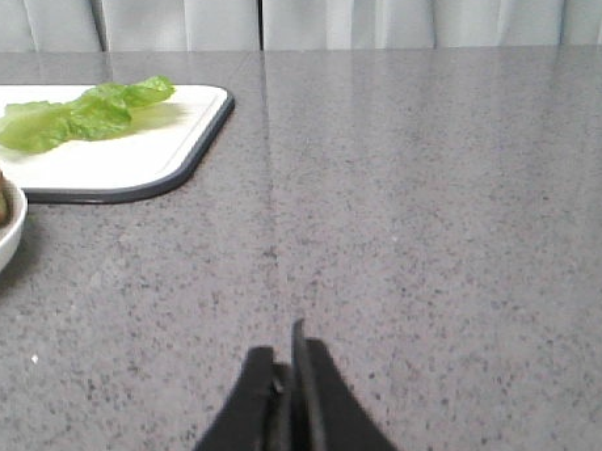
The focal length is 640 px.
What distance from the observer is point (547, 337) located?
0.869 ft

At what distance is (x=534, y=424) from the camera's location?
0.733 ft

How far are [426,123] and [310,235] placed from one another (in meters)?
0.21

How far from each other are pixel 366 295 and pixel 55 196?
0.681 ft

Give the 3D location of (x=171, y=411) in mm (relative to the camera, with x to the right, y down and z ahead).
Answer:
(-46, 66, 230)

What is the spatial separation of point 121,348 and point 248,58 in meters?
0.52

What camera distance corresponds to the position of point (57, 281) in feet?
1.02

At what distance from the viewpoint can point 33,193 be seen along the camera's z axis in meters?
0.39

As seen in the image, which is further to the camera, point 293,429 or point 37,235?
point 37,235

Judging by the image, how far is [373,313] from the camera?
0.28 meters

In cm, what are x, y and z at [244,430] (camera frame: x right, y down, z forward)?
(-0.7, 2.7, 8.4)

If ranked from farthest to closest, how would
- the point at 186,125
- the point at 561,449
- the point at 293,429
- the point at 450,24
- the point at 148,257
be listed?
1. the point at 450,24
2. the point at 186,125
3. the point at 148,257
4. the point at 561,449
5. the point at 293,429

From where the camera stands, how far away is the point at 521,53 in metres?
0.71

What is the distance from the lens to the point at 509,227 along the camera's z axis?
34.9cm

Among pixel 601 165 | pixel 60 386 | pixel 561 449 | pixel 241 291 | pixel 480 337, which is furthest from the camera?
pixel 601 165

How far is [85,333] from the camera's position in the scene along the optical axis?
0.27 m

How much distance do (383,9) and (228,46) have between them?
0.608 ft

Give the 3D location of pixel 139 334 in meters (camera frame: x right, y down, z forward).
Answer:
(-0.068, 0.046, 0.271)

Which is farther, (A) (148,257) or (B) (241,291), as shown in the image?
(A) (148,257)

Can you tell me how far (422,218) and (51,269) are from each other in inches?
7.83

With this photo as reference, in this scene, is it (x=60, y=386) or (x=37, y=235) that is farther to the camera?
(x=37, y=235)

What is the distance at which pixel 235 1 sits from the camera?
2.436 feet
